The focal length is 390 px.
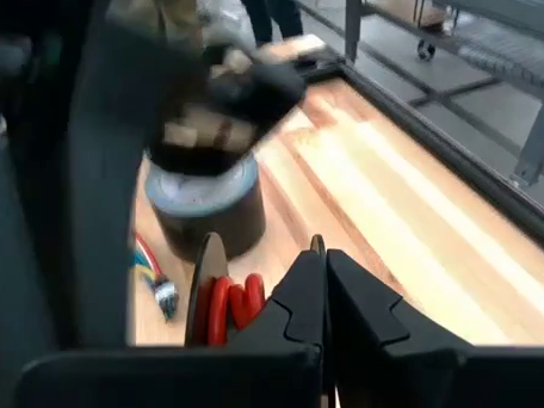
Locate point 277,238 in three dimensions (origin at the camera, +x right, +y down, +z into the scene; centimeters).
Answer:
(0.6, 3.4, 39.4)

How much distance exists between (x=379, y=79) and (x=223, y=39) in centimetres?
224.9

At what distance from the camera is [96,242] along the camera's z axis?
66 mm

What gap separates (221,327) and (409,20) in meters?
1.859

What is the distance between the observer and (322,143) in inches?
19.74

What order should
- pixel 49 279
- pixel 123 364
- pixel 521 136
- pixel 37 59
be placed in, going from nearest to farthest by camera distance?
1. pixel 123 364
2. pixel 49 279
3. pixel 37 59
4. pixel 521 136

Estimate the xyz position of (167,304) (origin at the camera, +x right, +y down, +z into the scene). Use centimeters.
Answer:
(-8.9, 8.6, 33.4)

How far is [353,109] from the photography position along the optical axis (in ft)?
1.812

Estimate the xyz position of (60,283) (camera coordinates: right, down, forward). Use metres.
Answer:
(-0.033, 0.012, 0.062)

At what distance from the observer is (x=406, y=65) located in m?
2.284

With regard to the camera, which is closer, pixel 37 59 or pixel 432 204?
pixel 37 59

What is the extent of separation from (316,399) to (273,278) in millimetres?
329

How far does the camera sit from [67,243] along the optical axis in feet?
0.210

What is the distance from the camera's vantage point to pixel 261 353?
0.035 m

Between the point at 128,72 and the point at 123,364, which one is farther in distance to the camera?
the point at 128,72

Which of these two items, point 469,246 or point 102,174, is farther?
point 469,246

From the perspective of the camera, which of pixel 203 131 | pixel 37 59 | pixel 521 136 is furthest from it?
pixel 521 136

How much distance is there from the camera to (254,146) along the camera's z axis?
15.1 cm

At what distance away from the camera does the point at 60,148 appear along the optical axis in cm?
7.1

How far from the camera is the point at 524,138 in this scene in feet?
5.473

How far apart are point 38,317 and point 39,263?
0.013m

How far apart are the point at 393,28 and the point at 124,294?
304.8cm

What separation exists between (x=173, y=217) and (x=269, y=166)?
0.173m
